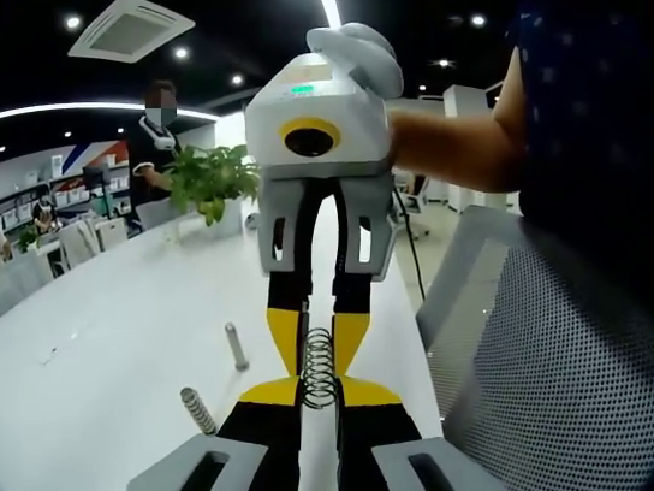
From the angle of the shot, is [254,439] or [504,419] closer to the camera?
[254,439]

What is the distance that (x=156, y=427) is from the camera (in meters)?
0.15

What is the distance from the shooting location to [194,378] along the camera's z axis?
0.23 meters

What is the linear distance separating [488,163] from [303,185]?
219 mm

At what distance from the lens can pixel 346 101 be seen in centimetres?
9.5

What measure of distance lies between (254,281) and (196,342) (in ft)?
0.62

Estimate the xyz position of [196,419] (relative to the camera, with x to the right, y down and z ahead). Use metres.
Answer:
(-0.107, 0.139, 0.152)

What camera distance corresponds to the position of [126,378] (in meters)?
0.21

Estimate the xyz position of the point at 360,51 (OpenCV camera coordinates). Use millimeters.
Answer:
(16, -93, 95)

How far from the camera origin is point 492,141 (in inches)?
8.94

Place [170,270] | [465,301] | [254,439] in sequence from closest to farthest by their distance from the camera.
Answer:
[254,439], [465,301], [170,270]

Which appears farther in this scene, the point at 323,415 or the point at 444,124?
the point at 444,124

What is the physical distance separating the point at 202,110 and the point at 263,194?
218.71 inches

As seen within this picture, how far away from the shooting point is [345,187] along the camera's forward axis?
0.497ft

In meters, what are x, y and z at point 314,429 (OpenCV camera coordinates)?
(-0.011, 0.154, 0.175)

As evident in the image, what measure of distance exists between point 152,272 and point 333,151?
24.67 inches

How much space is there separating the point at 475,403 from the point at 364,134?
9.23 inches

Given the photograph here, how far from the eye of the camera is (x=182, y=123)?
441.2cm

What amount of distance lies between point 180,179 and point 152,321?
50.0 cm

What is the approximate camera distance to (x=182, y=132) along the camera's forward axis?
4577 millimetres

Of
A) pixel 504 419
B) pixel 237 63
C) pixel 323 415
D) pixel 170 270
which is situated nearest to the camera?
pixel 504 419

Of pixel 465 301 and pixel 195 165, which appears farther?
pixel 195 165

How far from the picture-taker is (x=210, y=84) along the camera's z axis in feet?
11.54
